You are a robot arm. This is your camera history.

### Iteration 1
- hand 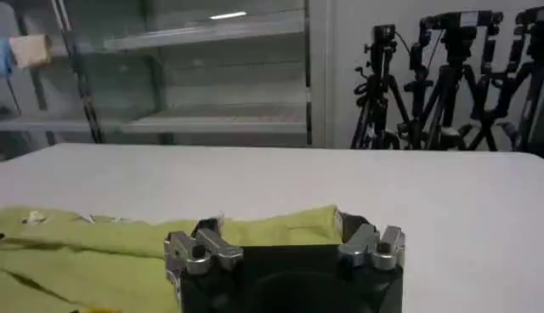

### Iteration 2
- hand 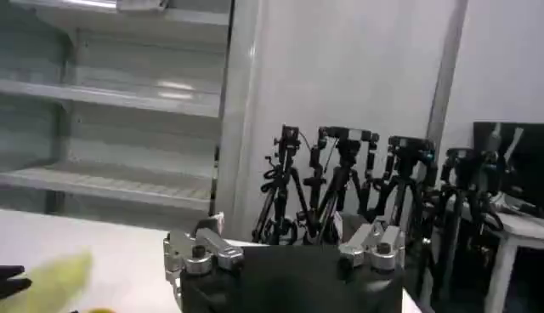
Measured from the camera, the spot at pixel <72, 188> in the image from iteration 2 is 1085 mm away.
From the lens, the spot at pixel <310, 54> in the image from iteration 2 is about 1572 mm away.
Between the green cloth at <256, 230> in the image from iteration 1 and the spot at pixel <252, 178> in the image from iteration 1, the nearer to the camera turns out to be the green cloth at <256, 230> in the image from iteration 1.
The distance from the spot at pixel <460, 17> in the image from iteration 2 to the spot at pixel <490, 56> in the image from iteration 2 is 279 mm.
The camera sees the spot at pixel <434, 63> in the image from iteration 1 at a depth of 1321 mm.
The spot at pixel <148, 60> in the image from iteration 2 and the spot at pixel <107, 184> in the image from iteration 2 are 679 mm apart.
